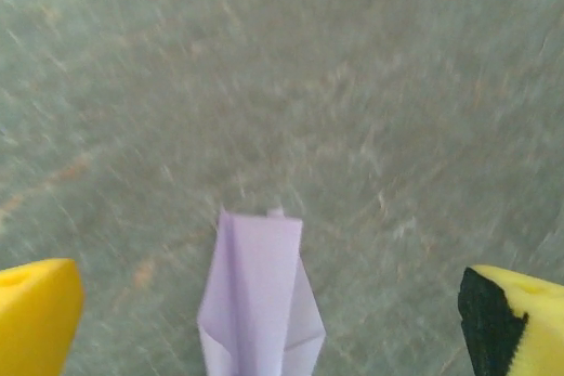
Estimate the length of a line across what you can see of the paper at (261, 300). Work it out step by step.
Physical size: about 8.1 cm
Edges: (202, 300), (314, 300)
Size in pixels = 314 - 202 = 112 px
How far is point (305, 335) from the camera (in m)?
0.297
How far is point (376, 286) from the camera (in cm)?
32.0
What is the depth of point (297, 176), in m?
0.356
